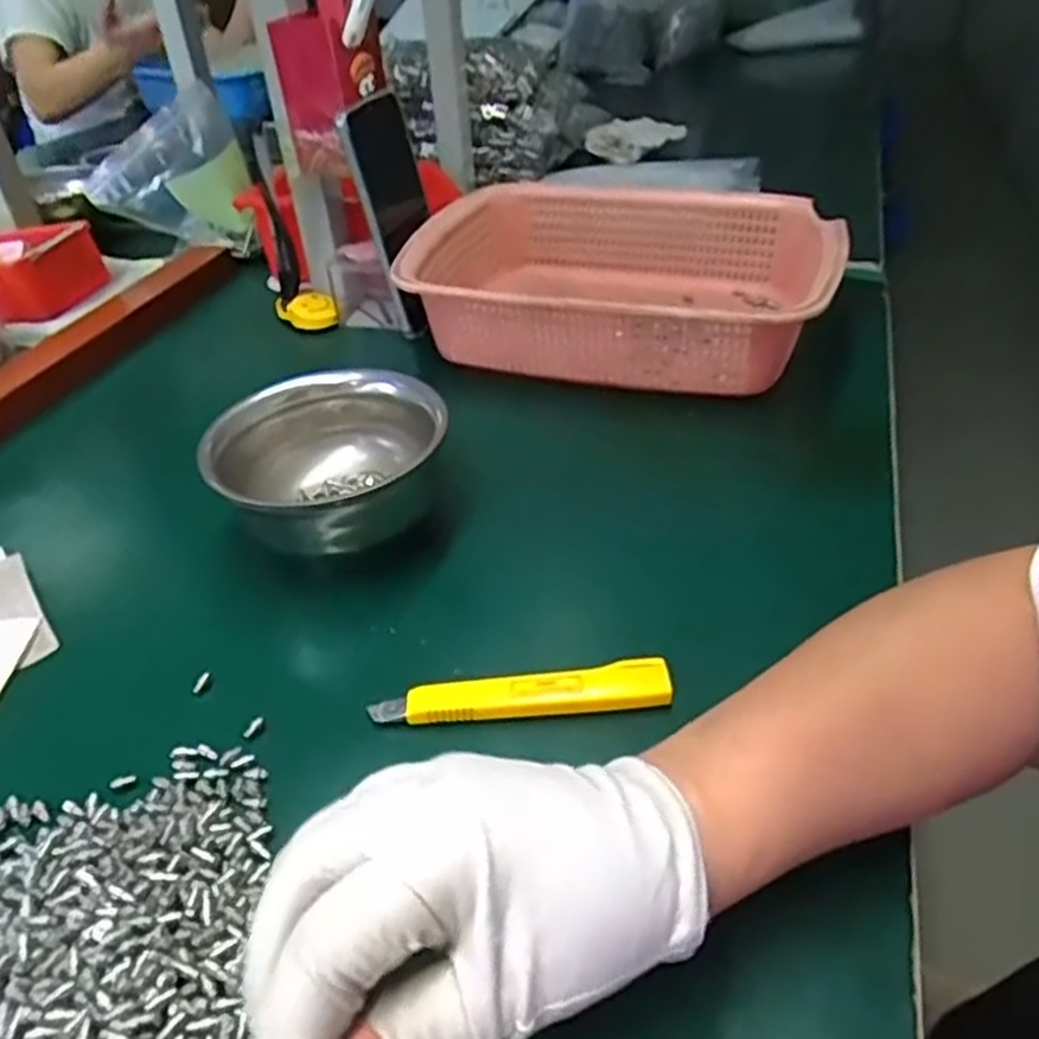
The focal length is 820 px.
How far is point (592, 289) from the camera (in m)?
0.561
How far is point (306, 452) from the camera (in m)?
0.418
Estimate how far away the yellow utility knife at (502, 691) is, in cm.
35.6
